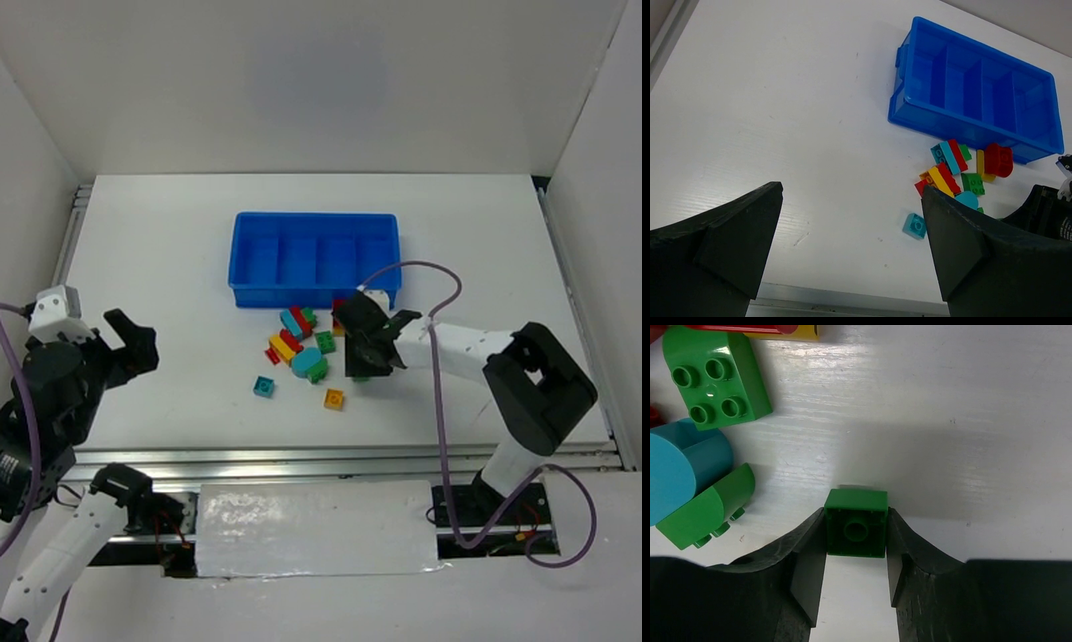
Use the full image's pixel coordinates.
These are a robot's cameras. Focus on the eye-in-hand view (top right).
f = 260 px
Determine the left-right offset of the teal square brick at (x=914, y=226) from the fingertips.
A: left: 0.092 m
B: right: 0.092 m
B

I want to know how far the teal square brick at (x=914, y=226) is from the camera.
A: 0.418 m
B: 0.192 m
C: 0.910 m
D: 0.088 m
A

